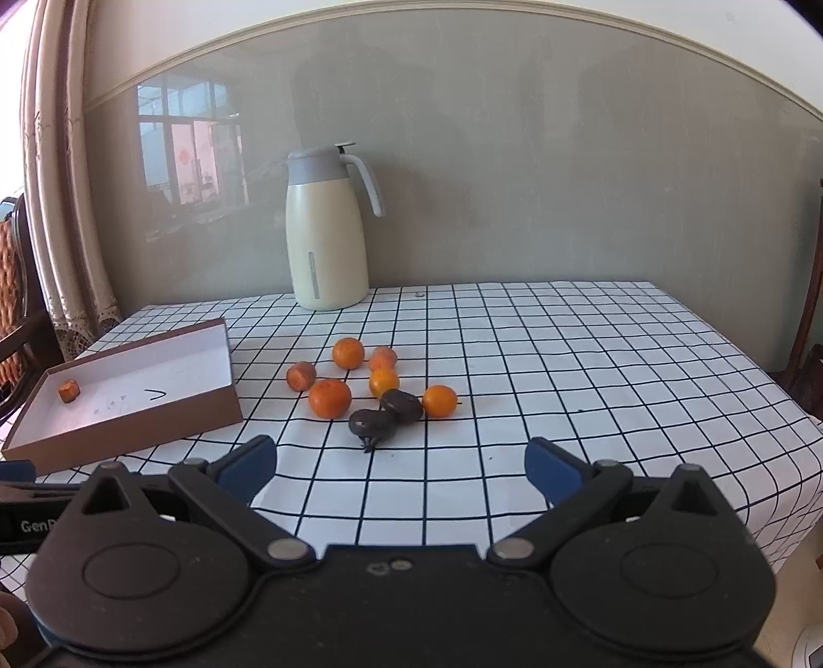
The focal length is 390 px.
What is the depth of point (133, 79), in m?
0.532
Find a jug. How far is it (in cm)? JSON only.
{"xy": [324, 226], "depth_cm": 56.3}
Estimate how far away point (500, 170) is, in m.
0.614
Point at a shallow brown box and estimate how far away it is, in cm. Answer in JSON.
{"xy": [161, 388], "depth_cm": 43.2}
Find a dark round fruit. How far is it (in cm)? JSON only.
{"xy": [398, 402], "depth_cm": 35.2}
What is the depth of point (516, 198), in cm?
63.4
